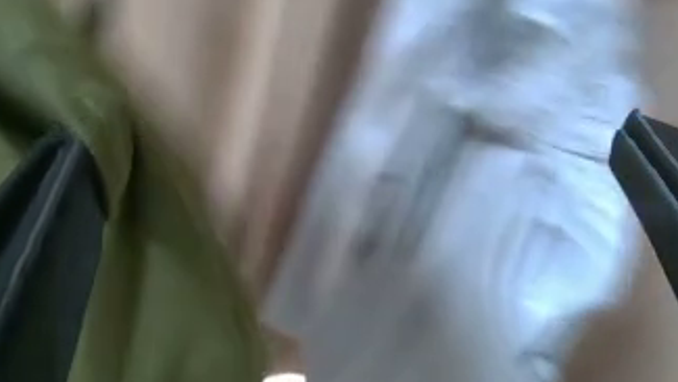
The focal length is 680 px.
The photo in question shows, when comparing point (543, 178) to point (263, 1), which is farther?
point (263, 1)

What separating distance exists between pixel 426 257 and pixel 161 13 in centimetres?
64.3

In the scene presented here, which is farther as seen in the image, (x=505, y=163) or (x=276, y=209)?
(x=276, y=209)

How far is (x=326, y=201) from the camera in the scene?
924mm

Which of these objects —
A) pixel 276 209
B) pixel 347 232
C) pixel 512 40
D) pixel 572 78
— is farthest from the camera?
pixel 276 209

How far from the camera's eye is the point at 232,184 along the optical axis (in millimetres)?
1066

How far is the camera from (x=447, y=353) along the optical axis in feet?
1.386

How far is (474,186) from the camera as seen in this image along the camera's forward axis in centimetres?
40.3

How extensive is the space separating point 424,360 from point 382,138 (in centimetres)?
25.9

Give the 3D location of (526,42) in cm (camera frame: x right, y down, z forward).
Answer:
(12.0, -9.4, 43.2)

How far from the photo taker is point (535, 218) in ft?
1.150

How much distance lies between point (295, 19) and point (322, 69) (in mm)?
67

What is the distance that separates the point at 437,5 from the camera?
0.546m

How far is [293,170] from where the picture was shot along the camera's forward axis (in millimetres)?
922

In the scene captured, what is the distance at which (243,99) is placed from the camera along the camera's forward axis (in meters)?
0.970

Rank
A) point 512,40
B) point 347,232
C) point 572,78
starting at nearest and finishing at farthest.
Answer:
1. point 572,78
2. point 512,40
3. point 347,232

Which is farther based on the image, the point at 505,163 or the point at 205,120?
the point at 205,120

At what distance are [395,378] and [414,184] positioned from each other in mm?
146

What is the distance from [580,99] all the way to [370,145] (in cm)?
35.9

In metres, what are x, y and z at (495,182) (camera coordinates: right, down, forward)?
(0.087, -0.004, 0.378)

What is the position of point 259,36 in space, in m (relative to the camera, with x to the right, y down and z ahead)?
(-0.101, -0.200, 0.878)

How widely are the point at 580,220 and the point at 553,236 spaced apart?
0.017 m

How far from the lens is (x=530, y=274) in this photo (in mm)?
354
